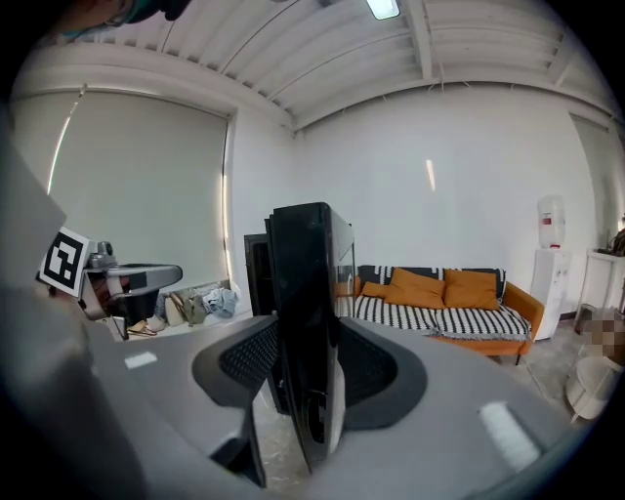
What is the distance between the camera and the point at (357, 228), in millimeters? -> Seen from the camera, the point at (357, 228) lies at a depth of 1698 millimeters.
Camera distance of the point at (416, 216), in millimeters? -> The point at (416, 216) sits 1310 millimeters from the camera.
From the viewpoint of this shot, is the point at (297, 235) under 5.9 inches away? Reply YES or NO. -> YES.
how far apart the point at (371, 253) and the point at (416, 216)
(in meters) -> The point at (371, 253) and the point at (416, 216) sit about 0.629 meters from each other.
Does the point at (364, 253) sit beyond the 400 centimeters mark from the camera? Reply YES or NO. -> NO.
